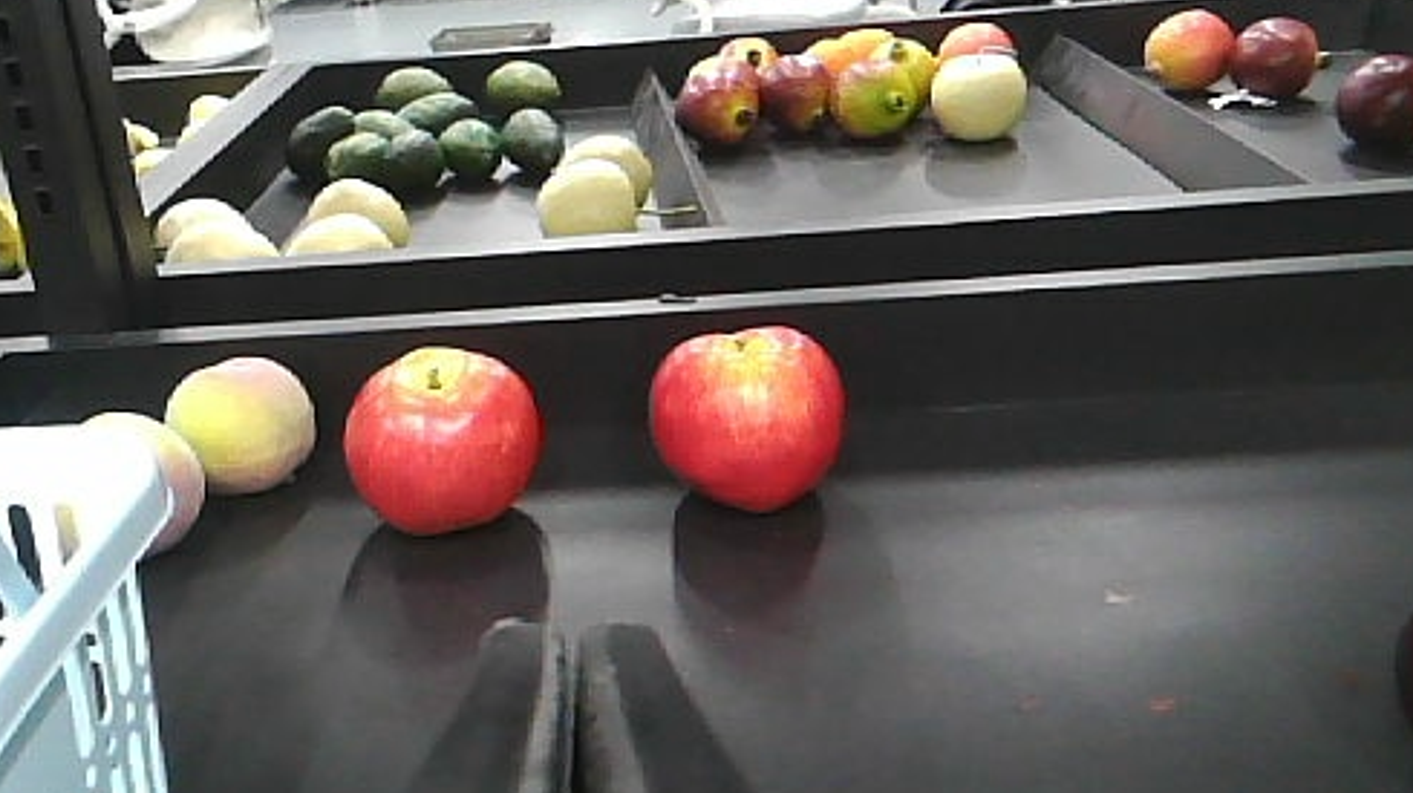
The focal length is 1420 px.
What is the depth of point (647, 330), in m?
0.812
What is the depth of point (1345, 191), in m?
0.881
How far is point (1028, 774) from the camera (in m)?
0.527
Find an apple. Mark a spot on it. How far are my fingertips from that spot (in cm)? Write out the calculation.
Where the fingertips would meet: pixel (567, 729), depth ≈ 12.0 cm
Apple: pixel (442, 431), depth ≈ 69.5 cm
Forward = object depth - fingertip depth = 69.5 - 12.0 = 57.5 cm
Right of the fingertips ≈ -6.0 cm
Down from the fingertips ≈ -0.2 cm
Total distance = sqrt(forward^2 + right^2 + down^2) = sqrt(57.5^2 + (-6.0)^2 + (-0.2)^2) = 57.8 cm
